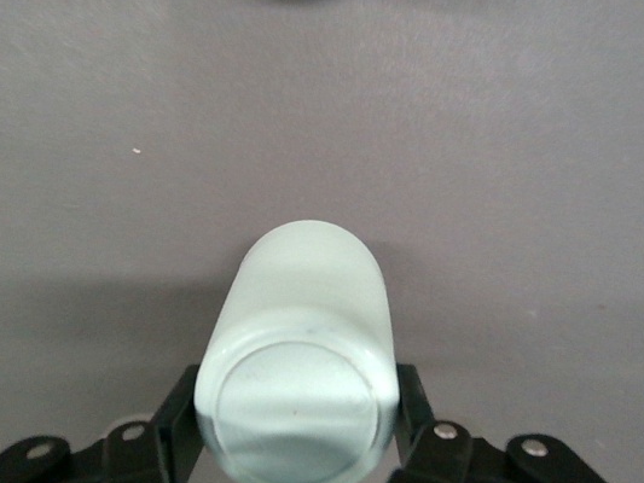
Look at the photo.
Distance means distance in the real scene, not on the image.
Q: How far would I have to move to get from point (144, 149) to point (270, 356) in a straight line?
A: Roughly 15.9 cm
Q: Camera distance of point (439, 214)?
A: Roughly 24.4 cm
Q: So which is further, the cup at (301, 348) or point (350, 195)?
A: Point (350, 195)
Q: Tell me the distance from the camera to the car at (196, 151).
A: The camera can't see the car from here.
